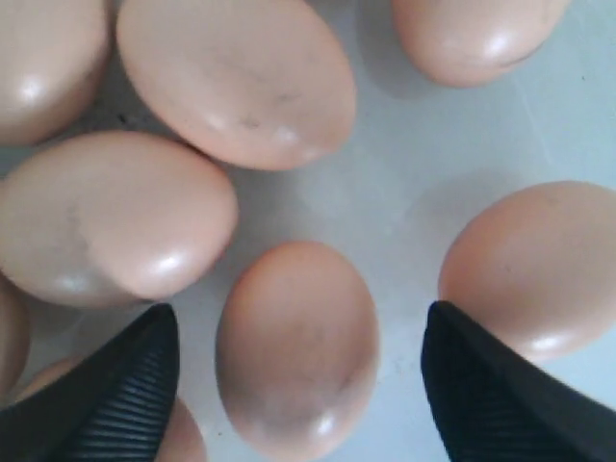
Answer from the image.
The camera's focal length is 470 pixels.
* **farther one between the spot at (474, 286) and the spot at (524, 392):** the spot at (474, 286)
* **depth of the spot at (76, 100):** 102 millimeters
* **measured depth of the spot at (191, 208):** 99 millimeters
